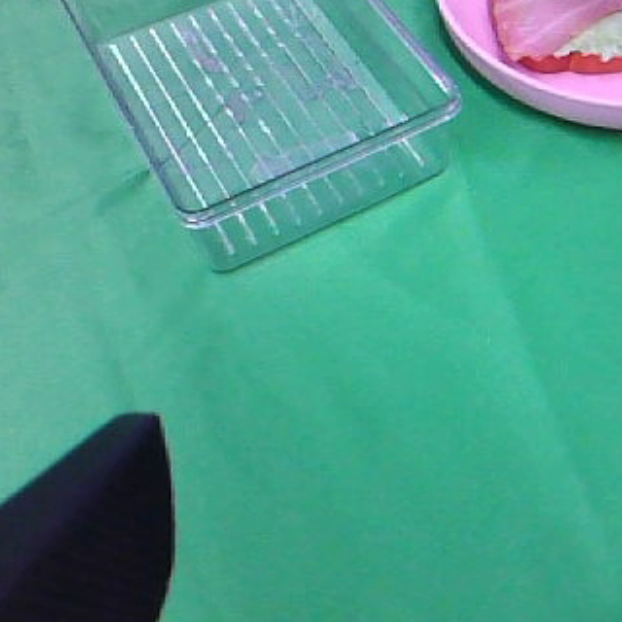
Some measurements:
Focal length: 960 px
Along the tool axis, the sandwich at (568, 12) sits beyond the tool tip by 0.388 m.
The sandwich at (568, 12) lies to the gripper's right.
